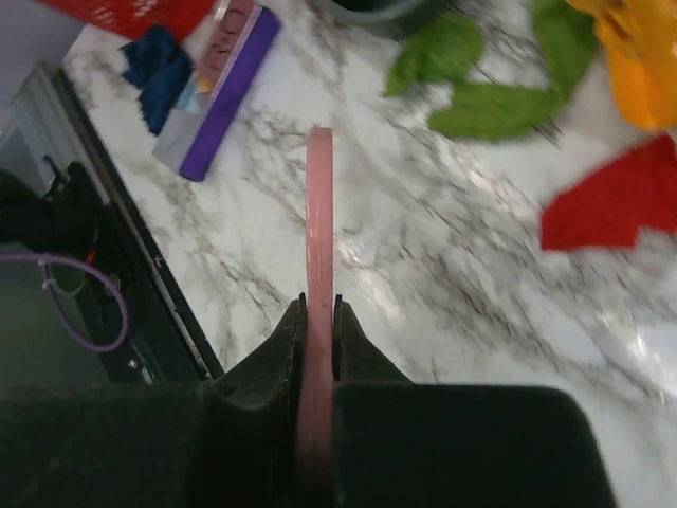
Q1. How far away does pixel (354, 339) sit from the point where this was shot?
A1. 4.0 inches, roughly.

Q2. What's the as-the-crow-flies distance from pixel (124, 103) to pixel (21, 323)?
A2. I get 14.2 inches.

Q3. I want to know how far pixel (525, 140) is from pixel (287, 245).
A3. Close to 9.1 inches.

Q4. In three-dimensional space, how far apart are pixel (290, 486) and pixel (434, 255)?
A4. Just about 11.7 inches.

Q5. which is deeper pixel (525, 140) or pixel (124, 103)
A5. I'd go with pixel (124, 103).

Q6. Of pixel (21, 323) and pixel (290, 486), which lies nearer to the camera?
A6. It's pixel (290, 486).

Q7. What distance separates pixel (287, 245) from the camera?
A7. Its depth is about 16.3 inches.

